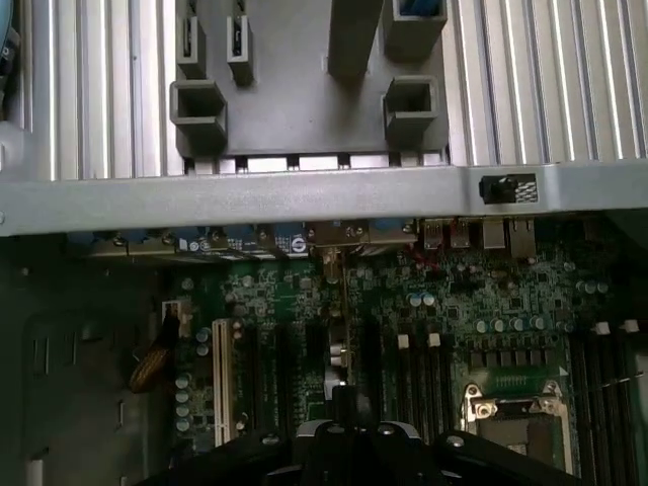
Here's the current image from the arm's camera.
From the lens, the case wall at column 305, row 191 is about 12.9cm away.
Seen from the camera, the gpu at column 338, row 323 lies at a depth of 27.2cm.
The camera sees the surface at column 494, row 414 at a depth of 27.1cm.
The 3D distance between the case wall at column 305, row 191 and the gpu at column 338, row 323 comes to 16.0cm.
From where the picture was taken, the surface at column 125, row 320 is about 22.1cm away.
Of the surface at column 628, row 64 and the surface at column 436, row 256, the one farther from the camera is the surface at column 628, row 64.
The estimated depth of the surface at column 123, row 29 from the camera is 31.3cm.
